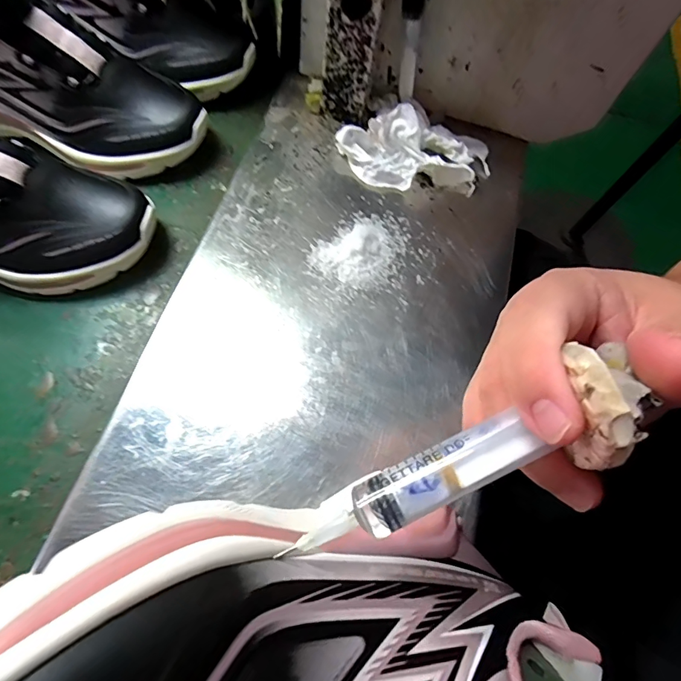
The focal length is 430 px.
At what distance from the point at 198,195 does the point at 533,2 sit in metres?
0.296

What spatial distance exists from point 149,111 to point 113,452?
0.880 feet

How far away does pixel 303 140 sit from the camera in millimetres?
374

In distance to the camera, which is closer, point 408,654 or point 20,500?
point 408,654

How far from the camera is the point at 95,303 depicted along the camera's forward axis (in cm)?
32.6

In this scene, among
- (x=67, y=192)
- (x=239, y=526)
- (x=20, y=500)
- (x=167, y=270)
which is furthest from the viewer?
(x=167, y=270)

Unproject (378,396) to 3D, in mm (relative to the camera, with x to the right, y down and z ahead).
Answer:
(26, 38, 290)

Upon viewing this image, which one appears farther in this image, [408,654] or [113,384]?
[113,384]

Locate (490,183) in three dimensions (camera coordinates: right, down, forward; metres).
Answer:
(0.132, -0.139, 0.378)

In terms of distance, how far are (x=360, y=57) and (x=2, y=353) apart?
34.6cm

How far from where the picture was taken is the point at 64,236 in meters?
0.299

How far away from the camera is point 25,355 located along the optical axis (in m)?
0.306

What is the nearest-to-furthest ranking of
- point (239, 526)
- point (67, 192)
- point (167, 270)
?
point (239, 526) < point (67, 192) < point (167, 270)

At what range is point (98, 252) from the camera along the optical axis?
0.308m

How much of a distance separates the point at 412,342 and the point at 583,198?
3.874 feet

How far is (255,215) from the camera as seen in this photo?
1.107 ft

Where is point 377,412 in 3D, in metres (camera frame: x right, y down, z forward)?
(0.024, 0.048, 0.286)

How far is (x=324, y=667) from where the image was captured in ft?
0.379

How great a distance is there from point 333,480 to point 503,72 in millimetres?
352

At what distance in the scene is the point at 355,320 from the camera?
1.018 feet

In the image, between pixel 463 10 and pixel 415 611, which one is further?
pixel 463 10

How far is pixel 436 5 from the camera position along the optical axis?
326mm

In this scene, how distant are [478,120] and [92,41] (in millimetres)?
327
